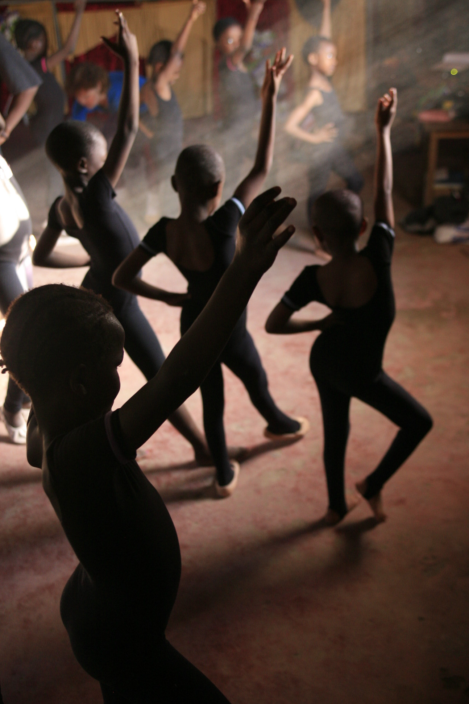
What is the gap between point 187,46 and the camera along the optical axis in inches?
244

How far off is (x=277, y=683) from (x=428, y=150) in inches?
186

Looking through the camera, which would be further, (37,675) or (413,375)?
(413,375)

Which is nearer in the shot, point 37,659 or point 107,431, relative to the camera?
point 107,431

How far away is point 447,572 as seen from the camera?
6.06 ft

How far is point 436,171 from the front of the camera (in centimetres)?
531

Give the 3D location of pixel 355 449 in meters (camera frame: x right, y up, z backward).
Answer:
(0.49, -0.39, -2.44)

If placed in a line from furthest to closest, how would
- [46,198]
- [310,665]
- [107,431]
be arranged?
[46,198] → [310,665] → [107,431]

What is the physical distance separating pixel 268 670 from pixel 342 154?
3.57m

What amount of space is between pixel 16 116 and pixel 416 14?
24.4 feet

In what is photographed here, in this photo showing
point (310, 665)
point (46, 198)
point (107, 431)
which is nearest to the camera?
point (107, 431)

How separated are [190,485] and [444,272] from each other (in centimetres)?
263

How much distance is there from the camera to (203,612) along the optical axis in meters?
1.77

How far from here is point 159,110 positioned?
4.74 m

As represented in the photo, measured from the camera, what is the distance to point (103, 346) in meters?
0.93

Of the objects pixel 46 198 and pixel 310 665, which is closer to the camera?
pixel 310 665

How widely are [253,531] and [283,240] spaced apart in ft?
4.79

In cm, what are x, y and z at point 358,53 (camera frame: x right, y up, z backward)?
(143, 344, -686)

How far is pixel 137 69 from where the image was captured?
1.76 metres

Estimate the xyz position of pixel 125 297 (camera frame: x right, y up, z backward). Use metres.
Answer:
(-0.39, 0.19, -2.13)

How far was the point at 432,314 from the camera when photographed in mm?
3527

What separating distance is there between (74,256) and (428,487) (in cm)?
158

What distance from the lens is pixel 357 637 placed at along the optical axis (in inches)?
65.4
